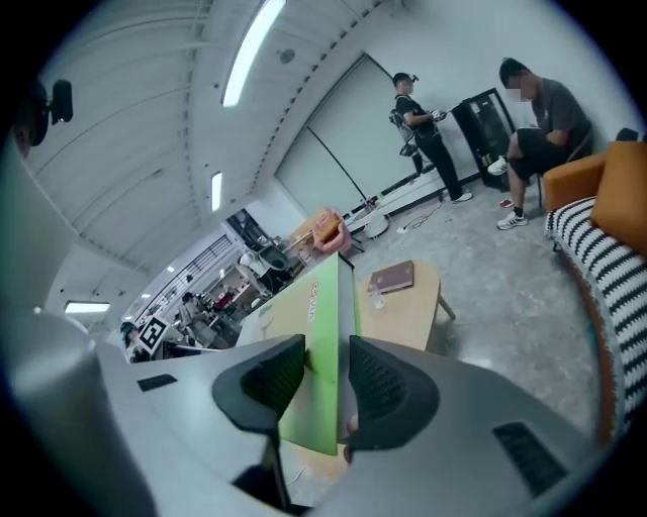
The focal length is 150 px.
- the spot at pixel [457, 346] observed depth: 0.7 meters
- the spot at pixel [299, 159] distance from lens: 3.3 meters
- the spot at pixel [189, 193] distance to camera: 2.2 meters
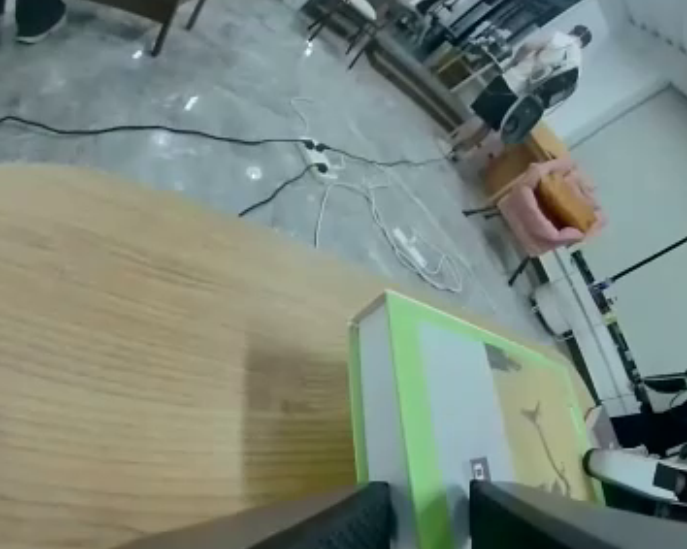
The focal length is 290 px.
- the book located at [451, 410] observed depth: 0.1 meters
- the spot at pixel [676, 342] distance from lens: 1.5 meters
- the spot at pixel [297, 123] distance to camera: 1.3 meters
